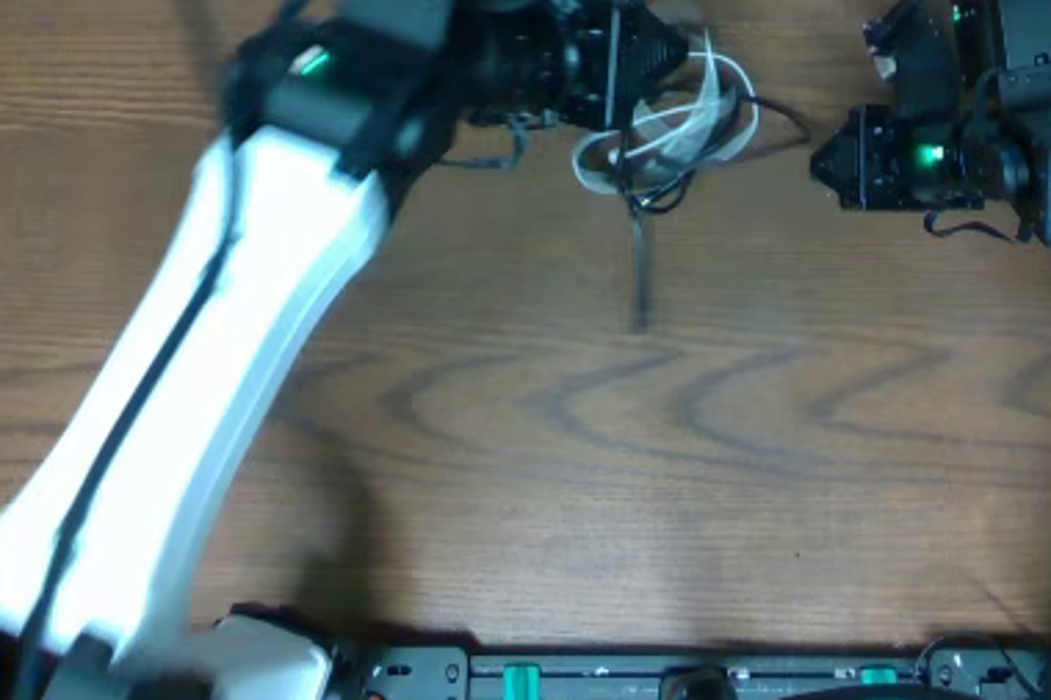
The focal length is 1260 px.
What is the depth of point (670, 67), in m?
0.70
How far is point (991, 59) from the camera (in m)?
0.71
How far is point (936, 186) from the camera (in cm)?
76.5
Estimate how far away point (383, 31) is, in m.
0.55
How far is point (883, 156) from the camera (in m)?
0.78
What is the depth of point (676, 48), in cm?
69.9
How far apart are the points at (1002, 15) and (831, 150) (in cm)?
19.6
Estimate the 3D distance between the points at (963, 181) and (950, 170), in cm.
1.1
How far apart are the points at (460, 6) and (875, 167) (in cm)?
31.2
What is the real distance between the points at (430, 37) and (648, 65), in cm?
19.0
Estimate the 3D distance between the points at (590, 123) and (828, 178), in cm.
28.7
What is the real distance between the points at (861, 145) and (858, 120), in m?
0.02
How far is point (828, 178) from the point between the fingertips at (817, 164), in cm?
2.5
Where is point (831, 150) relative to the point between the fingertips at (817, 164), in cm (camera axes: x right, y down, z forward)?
0.5, -0.9, -2.5
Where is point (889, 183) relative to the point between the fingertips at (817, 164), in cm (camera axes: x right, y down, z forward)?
2.7, 1.5, -10.0
